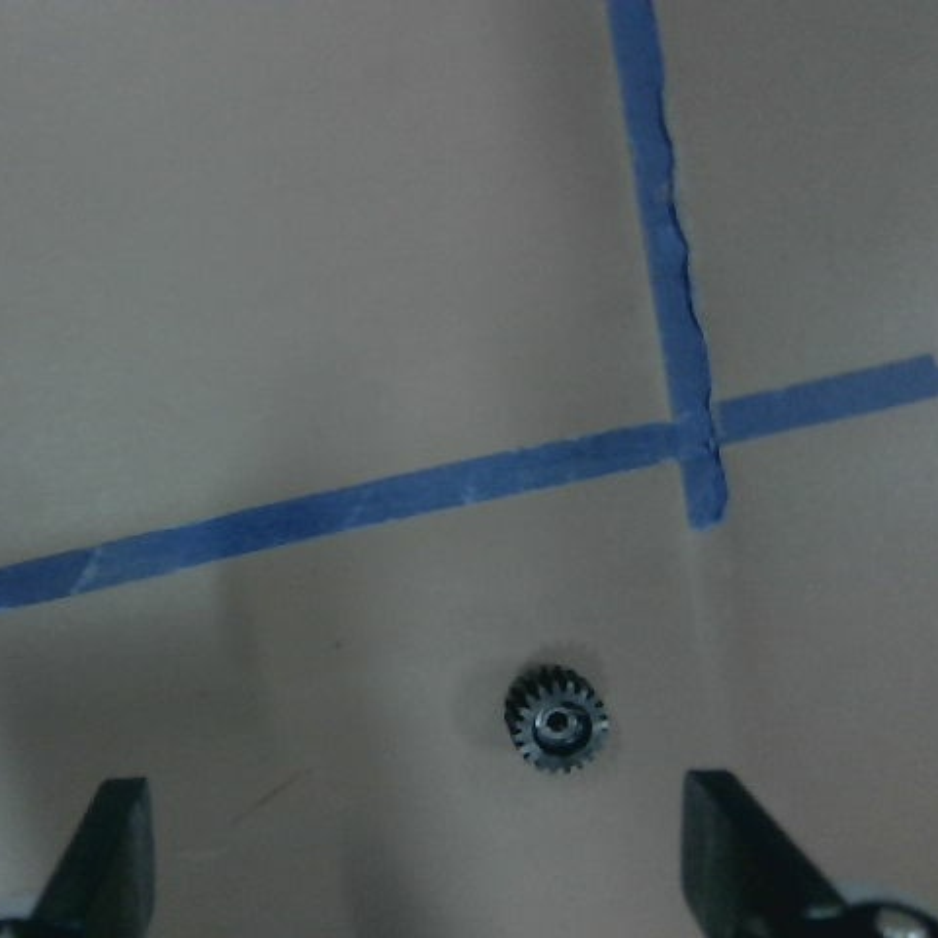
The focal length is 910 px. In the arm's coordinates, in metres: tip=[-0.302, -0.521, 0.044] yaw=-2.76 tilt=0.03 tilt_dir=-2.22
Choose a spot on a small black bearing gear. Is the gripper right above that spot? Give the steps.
Small black bearing gear: at (554, 718)
Spot straight below the gripper: (391, 701)
Error right in the picture ≈ 0.037 m
Error up in the picture ≈ -0.004 m
Picture right, in the arm's axes = (cos(yaw), sin(yaw)) = (cos(-2.76), sin(-2.76)) = (-0.928, -0.372)
Picture up, in the arm's axes = (-sin(yaw), cos(yaw)) = (0.372, -0.928)
Move = error right × picture right + error up × picture up = 0.037 × (-0.928, -0.372) + (-0.004) × (0.372, -0.928) = (-0.036, -0.010) m
New position = tip + move = (-0.302, -0.521) + (-0.036, -0.010) = (-0.338, -0.531) m
Distance to move = √((-0.036)² + (-0.010)²) = 0.037 m
Lined up (within 0.02 m)? 0.037 ≥ 0.02, so no
